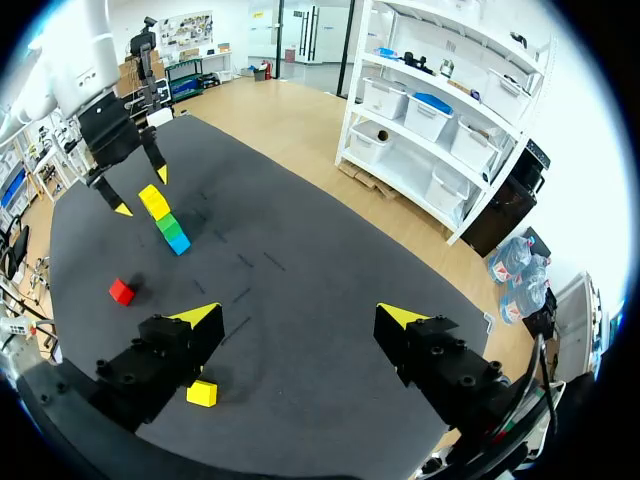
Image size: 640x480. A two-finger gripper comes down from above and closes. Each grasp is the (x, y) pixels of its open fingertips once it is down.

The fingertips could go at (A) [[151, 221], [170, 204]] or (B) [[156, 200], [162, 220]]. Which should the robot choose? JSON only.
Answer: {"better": "A", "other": "too_narrow"}

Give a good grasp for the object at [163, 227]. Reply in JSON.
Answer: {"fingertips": [[149, 223], [173, 204]]}

